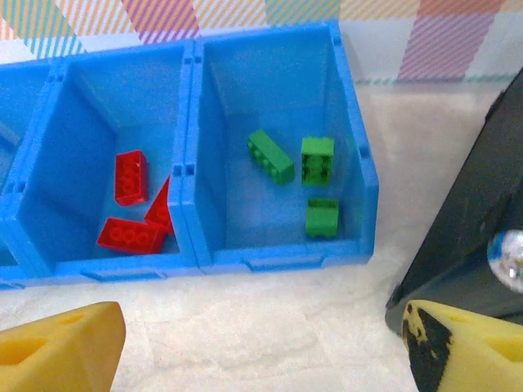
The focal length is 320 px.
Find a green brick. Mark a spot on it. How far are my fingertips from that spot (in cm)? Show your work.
Where the fingertips would meet: pixel (262, 318), depth ≈ 9.3 cm
Green brick: pixel (322, 210), depth ≈ 32.2 cm
Ahead = object depth − fingertip depth = 32.2 − 9.3 = 22.9 cm
Right of the fingertips ≈ 6.3 cm
Down from the fingertips ≈ -2.2 cm
Distance = √(ahead² + right² + down²) = √(22.9² + 6.3² + (-2.2)²) = 23.9 cm
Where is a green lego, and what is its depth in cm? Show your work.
Position in the image: (276, 163)
Edges: (250, 135), (291, 180)
Span in pixels = √((291 − 250)² + (180 − 135)²) = 61 px
Physical span ≈ 7.2 cm
Distance = focal length × physical span / span in pixels = 320 × 7.2 / 61 = 37.8 cm
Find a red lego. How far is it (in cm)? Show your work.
Position in the image: (131, 163)
Edges: (115, 178), (147, 178)
Span in pixels = 147 − 115 = 32 px
Physical span ≈ 3.7 cm
Distance = focal length × physical span / span in pixels = 320 × 3.7 / 32 = 37.0 cm
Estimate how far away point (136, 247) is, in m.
0.338
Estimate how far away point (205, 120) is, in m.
0.314
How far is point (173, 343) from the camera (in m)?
0.309
